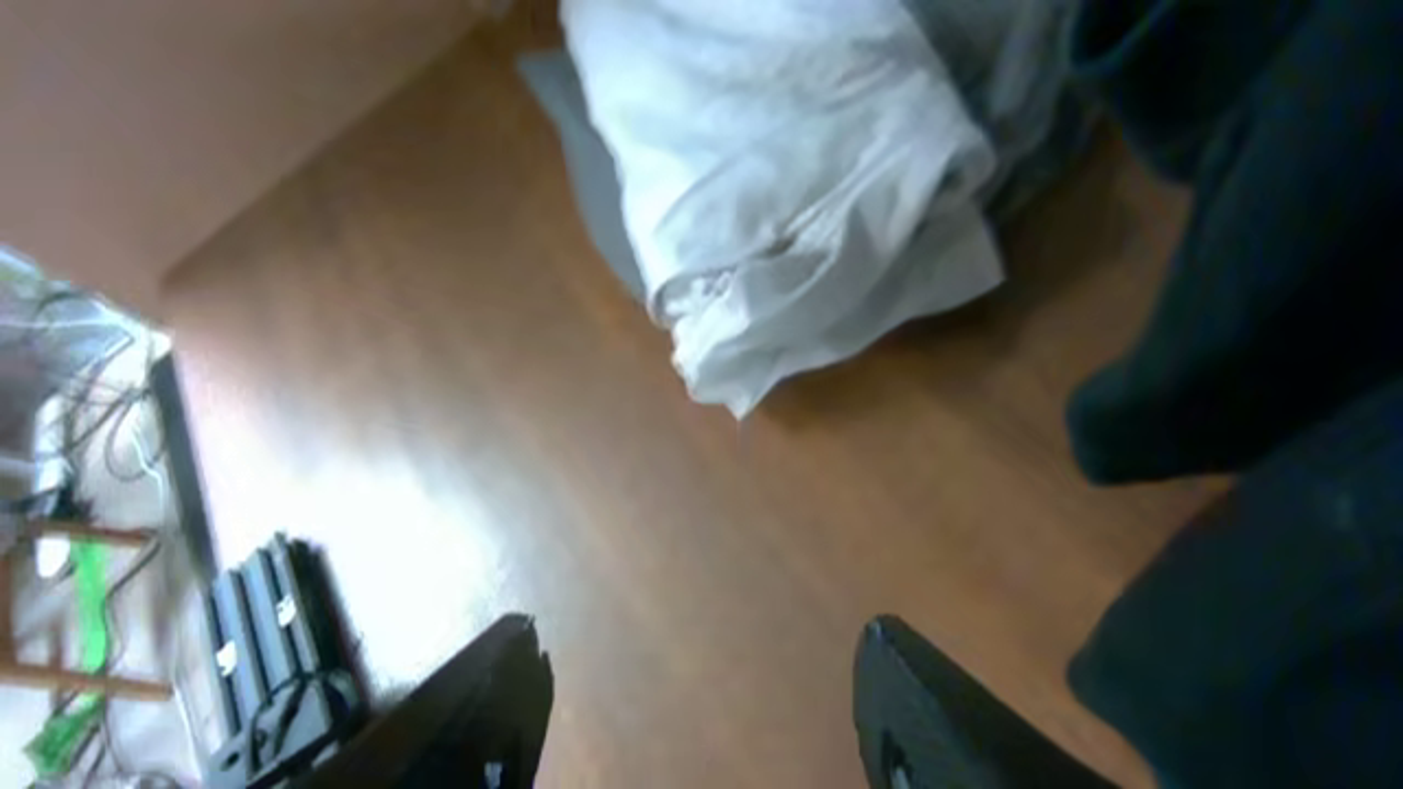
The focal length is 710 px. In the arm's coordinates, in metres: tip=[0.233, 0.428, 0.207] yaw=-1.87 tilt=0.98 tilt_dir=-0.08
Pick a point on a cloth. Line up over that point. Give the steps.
Cloth: at (796, 141)
Where the gripper would land: (872, 747)
Error right in the image ≈ 0.004 m
Error up in the image ≈ 0.243 m
Image right, in the arm's axes = (cos(yaw), sin(yaw)) = (cos(-1.87), sin(-1.87)) = (-0.295, -0.956)
Image up, in the arm's axes = (-sin(yaw), cos(yaw)) = (0.956, -0.295)
Move = error right × image right + error up × image up = 0.004 × (-0.295, -0.956) + 0.243 × (0.956, -0.295) = (0.231, -0.076) m
New position = tip + move = (0.233, 0.428) + (0.231, -0.076) = (0.464, 0.352) m
Length of the move = √(0.231² + (-0.076)²) = 0.243 m
Lined up to begin with (within 0.02 m)? 0.243 ≥ 0.02, so no
